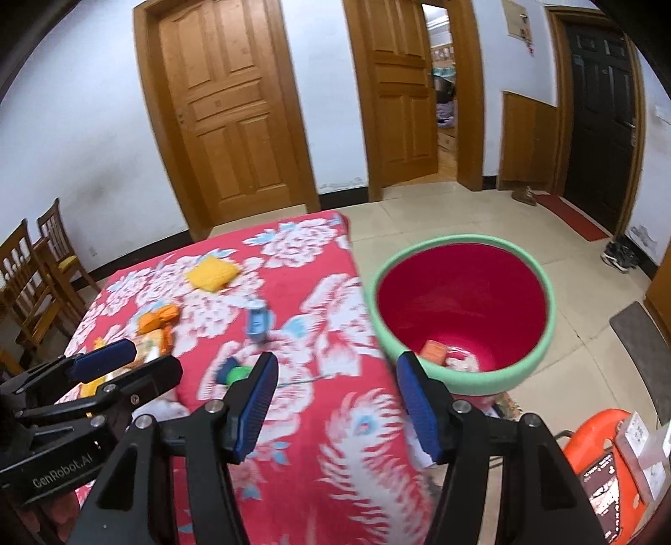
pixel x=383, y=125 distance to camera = 1628 millimetres
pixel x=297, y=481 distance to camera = 143 millimetres
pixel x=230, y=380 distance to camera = 196 millimetres
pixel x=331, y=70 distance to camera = 1109 millimetres
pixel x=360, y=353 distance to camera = 221 millimetres
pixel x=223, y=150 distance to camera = 1510 millimetres
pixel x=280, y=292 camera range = 300 millimetres
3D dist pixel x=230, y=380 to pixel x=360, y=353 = 115 millimetres
